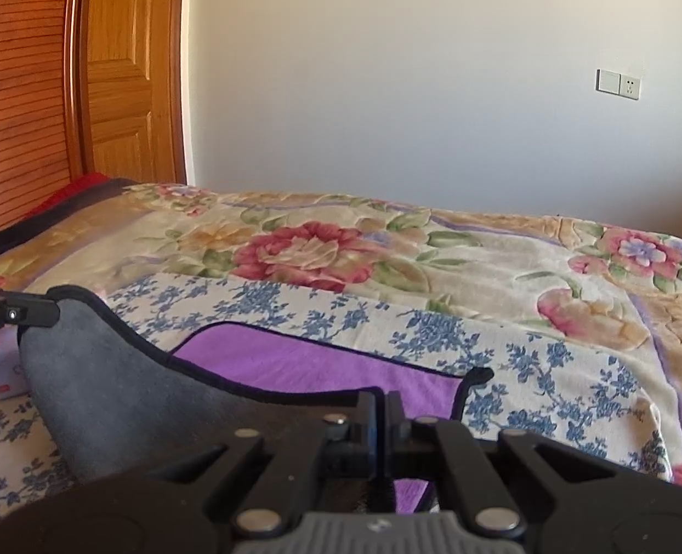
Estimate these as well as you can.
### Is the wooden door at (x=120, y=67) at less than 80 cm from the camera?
nope

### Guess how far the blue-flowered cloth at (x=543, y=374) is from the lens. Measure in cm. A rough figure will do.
32 cm.

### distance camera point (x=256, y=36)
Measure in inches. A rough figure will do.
It's about 57 in away.

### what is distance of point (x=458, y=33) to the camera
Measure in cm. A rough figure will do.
About 117 cm.

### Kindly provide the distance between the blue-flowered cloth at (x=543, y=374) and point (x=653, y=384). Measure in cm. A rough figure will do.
approx 13 cm

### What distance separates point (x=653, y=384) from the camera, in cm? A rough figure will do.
30 cm from the camera.

